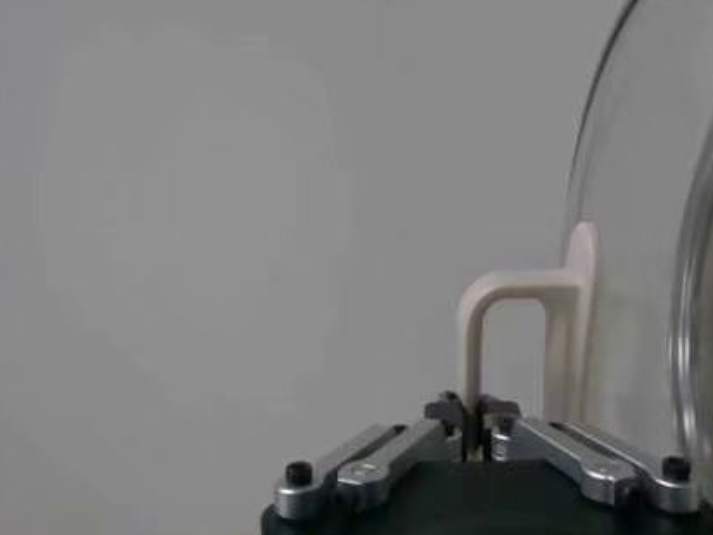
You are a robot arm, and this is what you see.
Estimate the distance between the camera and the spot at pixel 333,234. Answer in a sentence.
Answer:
The z-distance from the camera to the spot at pixel 333,234 is 53.4 cm.
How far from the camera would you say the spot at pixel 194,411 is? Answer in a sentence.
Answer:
The image puts the spot at pixel 194,411 at a depth of 58.9 cm.
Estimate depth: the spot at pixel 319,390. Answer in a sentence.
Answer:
The spot at pixel 319,390 appears at a camera distance of 56.5 cm.
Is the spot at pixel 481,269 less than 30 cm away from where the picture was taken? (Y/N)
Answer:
N
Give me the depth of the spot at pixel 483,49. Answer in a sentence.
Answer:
As far as I can tell, the spot at pixel 483,49 is 48.9 cm from the camera.
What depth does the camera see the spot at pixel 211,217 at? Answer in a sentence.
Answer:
From the viewpoint of this photo, the spot at pixel 211,217 is 55.0 cm away.
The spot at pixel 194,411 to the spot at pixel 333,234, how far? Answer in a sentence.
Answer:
The distance of the spot at pixel 194,411 from the spot at pixel 333,234 is about 22.7 cm.
